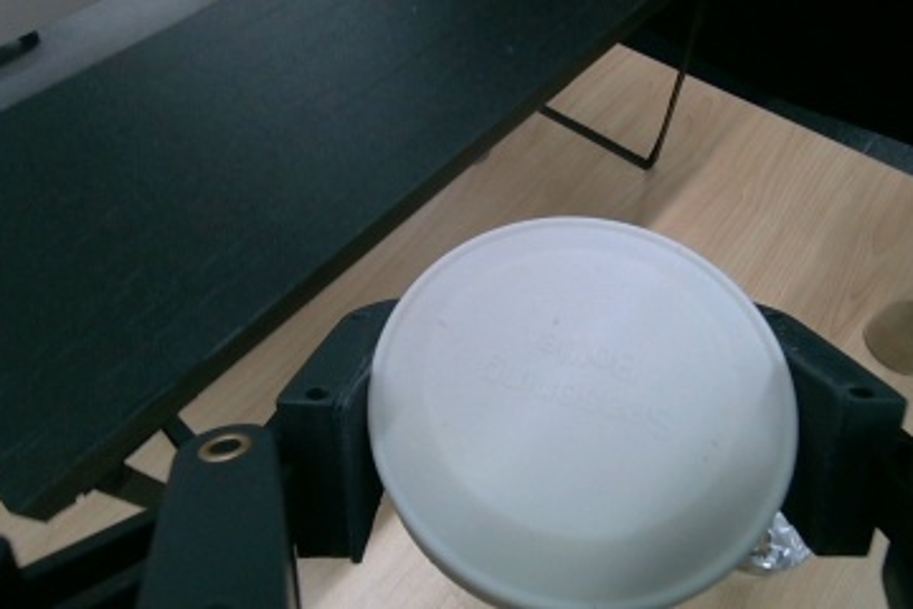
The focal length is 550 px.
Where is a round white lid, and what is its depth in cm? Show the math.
Pixel: (582, 412)
Edge pixels: (371, 412), (795, 412)
Apparent span = 795 - 371 = 424 px
Physical span: about 6.9 cm
Distance = focal length * physical span / apparent span = 550 * 6.9 / 424 = 9.0 cm
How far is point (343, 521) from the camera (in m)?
0.083
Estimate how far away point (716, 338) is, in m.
0.097
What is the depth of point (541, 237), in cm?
10.9
